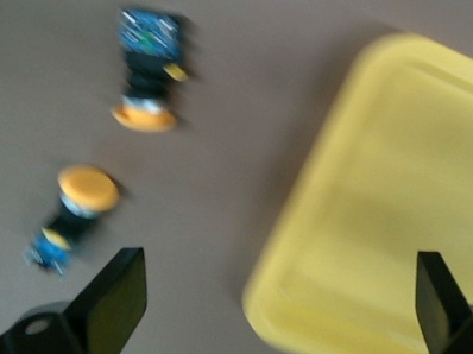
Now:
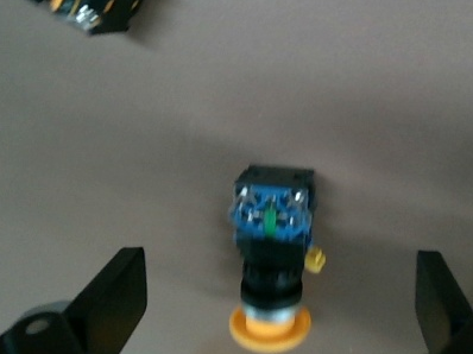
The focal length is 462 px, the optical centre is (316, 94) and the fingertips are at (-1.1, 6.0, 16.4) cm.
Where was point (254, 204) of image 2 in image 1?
[138, 28]
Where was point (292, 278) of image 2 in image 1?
[161, 83]
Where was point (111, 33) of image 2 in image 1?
out of view
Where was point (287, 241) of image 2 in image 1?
[159, 56]
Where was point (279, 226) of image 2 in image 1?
[155, 44]
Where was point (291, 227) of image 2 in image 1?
[163, 47]
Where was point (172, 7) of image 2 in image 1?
out of view
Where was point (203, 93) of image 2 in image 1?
out of view
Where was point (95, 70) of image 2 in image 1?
out of view
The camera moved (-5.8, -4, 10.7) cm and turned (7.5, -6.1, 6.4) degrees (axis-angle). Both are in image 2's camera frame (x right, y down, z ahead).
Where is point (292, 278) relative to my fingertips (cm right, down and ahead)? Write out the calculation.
In image 1: (161, 83)
Lens distortion: small
With the camera's turn undone = (161, 83) rotated by (-7.5, 6.1, -6.4) degrees = (216, 157)
Parallax in y = 157 - 278 = -121 px
Pixels from centre = 157 - 94 = 63 px
Depth = (focal length × move down - pixels from centre × move ahead) / parallax = (462 × (-4) - 63 × 10.7) / (-121) = (-1848 - 674.1) / (-121) = -2522.1 / (-121) = 20.8 cm
Right of the camera = (x - centre x) × depth / focal length = (292 - 316) × 20.8 / 462 = -1.1 cm
Down from the camera = (y - centre y) × depth / focal length = (278 - 94) × 20.8 / 462 = 8.3 cm
Offset = (right, down, depth) - fingertips = (-1.1, 8.3, 20.8) - (-1.1, 6.0, 16.4) = (0.0, 2.3, 4.4) cm
Between the fingers? no
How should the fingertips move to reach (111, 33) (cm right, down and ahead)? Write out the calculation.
In image 1: out of view, so can't triangulate
Depth by eye ≈ 20.4 cm
Right of the camera = (x - centre x) × depth / focal length = (111 - 316) × 20.4 / 462 = -9.1 cm
Down from the camera = (y - centre y) × depth / focal length = (33 - 94) × 20.4 / 462 = -2.7 cm
Offset = (right, down, depth) - fingertips = (-9.1, -2.7, 20.4) - (-1.1, 6.0, 16.4) = (-8.0, -8.7, 4.0) cm
Between the fingers? no
